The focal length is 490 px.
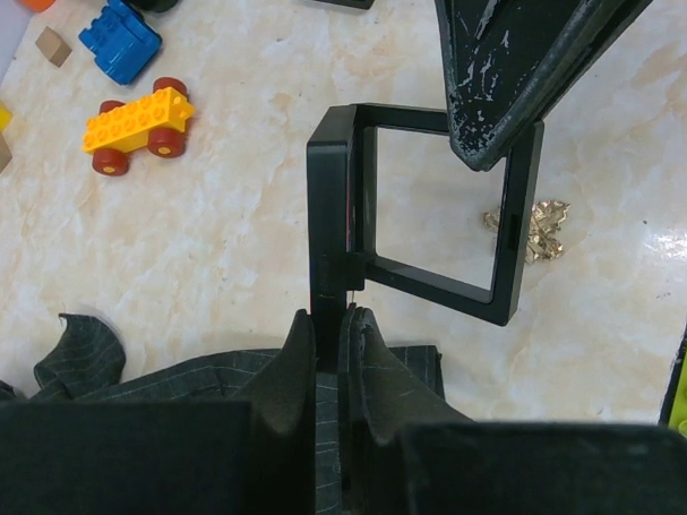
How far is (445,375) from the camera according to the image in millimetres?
261

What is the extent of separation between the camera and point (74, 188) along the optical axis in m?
0.46

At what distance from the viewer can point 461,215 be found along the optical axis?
28.0cm

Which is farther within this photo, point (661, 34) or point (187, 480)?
point (661, 34)

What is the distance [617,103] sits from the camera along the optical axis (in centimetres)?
25.8

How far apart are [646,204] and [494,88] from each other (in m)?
0.15

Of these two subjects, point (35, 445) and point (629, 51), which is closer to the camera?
point (35, 445)

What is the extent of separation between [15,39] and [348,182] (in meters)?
0.64

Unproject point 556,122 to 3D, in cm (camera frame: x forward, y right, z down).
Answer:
(27.0, 11.7, -7.4)

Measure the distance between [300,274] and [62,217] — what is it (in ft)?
0.89

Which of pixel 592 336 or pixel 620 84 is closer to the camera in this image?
pixel 592 336

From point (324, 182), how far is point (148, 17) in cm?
43.4

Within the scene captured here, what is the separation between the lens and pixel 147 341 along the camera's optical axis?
1.190ft

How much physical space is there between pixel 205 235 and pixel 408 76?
18.3 centimetres

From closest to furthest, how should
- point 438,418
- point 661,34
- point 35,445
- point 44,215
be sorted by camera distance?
point 35,445 → point 438,418 → point 661,34 → point 44,215

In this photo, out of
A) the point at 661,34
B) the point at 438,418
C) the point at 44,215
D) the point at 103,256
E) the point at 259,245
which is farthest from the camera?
the point at 44,215

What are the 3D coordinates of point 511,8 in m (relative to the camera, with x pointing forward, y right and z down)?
(0.120, 0.041, -0.061)

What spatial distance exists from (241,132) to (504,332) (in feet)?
0.80

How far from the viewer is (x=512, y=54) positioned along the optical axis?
124 millimetres

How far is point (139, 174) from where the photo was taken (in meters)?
0.42

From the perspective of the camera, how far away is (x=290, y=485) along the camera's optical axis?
2.55 inches

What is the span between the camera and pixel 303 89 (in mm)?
358

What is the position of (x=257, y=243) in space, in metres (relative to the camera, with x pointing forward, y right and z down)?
(0.340, -0.060, -0.009)
